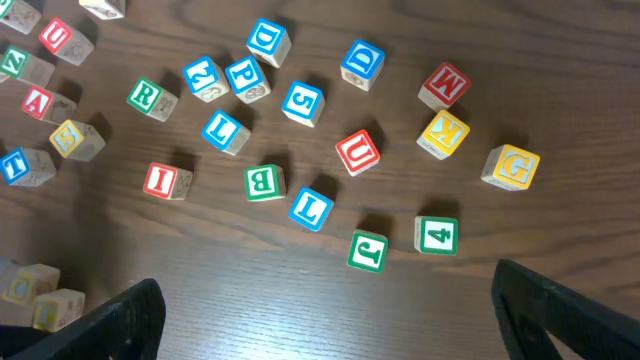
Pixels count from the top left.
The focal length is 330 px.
For the red-faced cube at (356, 149), the width is 0.030 metres.
